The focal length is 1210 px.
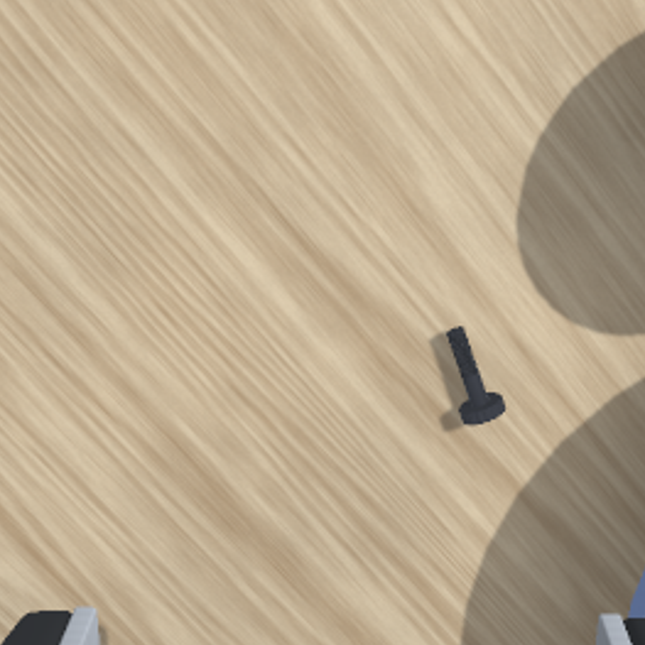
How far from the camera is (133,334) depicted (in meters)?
0.254

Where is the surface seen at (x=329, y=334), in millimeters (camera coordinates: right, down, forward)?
(2, 3, 253)

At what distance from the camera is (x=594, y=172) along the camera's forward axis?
0.794 ft

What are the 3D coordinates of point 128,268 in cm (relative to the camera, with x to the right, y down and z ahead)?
(-3.9, -1.1, 25.0)

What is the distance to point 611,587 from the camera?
0.881ft

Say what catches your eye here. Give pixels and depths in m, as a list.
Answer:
- bolt (477, 393): 0.249 m

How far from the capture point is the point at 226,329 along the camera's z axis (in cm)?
25.3

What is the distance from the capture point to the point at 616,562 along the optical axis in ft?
0.875

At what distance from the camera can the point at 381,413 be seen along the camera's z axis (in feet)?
0.845

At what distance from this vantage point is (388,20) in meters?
0.235

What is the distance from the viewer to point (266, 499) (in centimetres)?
26.4
